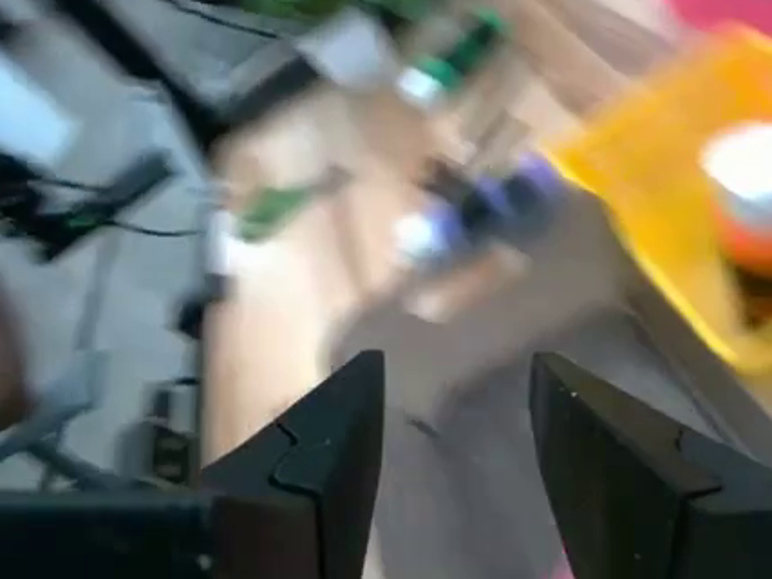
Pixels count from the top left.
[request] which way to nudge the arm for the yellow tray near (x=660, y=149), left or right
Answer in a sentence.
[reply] Measured against the claw, the yellow tray near (x=660, y=149) lies right.
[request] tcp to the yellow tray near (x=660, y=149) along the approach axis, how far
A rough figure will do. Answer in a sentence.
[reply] Along the tool axis, the yellow tray near (x=660, y=149) sits beyond the tool tip by 23 centimetres.
